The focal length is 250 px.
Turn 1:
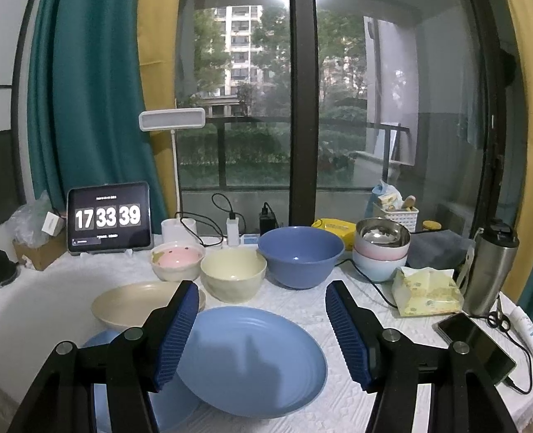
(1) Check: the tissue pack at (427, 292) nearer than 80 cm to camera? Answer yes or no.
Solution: yes
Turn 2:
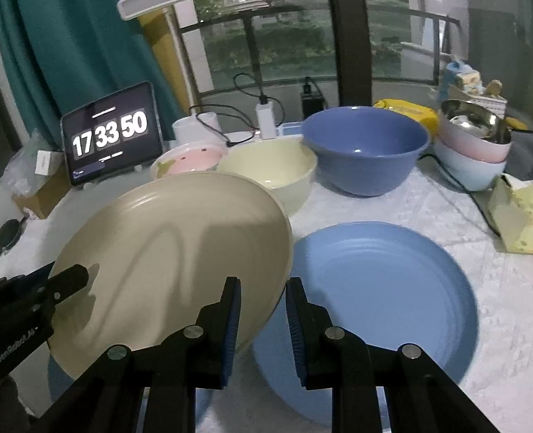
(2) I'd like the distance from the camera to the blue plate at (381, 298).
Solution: 20.0 cm
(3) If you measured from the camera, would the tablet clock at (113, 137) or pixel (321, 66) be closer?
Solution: the tablet clock at (113, 137)
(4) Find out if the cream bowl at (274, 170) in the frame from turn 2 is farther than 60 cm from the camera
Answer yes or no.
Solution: no
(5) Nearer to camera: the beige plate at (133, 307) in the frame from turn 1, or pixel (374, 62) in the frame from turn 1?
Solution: the beige plate at (133, 307) in the frame from turn 1
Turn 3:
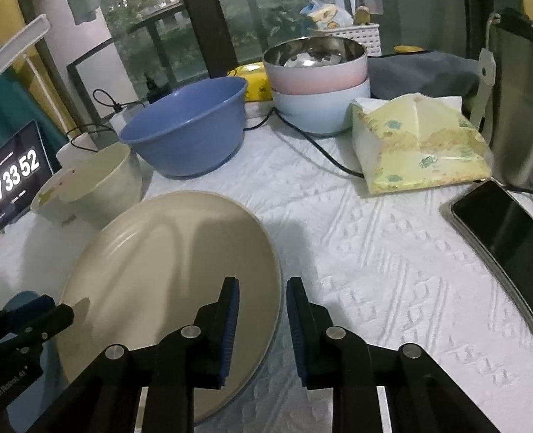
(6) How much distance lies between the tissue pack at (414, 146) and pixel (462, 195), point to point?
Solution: 6.1 cm
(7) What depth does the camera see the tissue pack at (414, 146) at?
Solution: 17.6 cm
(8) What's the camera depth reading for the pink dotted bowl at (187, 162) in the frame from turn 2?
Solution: 40.1 cm
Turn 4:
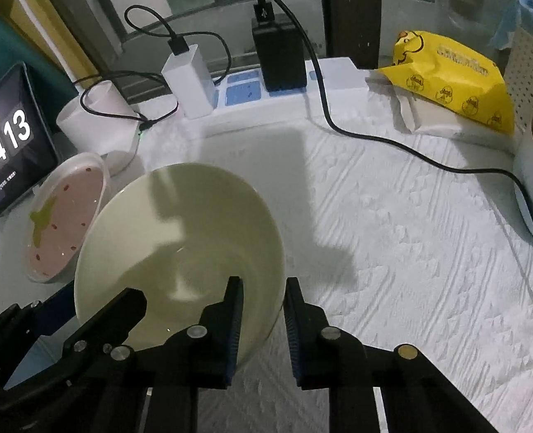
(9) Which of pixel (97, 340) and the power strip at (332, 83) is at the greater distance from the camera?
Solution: the power strip at (332, 83)
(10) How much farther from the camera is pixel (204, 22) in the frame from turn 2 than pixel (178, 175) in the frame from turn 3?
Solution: 121.3 cm
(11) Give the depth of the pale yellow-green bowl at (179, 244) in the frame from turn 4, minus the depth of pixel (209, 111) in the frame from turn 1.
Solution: -53.0 cm
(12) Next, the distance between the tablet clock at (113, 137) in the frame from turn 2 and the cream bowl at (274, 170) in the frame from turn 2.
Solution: 36.5 cm
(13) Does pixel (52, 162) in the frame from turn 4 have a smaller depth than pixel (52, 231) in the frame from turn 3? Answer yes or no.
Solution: yes
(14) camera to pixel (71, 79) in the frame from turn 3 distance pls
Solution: 137.2 cm
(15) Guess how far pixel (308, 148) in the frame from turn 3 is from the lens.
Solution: 28.1 cm
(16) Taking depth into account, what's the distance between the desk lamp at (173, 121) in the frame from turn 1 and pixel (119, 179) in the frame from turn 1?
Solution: 26.7 cm
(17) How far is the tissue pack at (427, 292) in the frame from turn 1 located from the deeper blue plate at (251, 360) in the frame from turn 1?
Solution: 30.4 cm
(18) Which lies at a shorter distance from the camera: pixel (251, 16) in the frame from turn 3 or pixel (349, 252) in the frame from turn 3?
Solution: pixel (349, 252) in the frame from turn 3
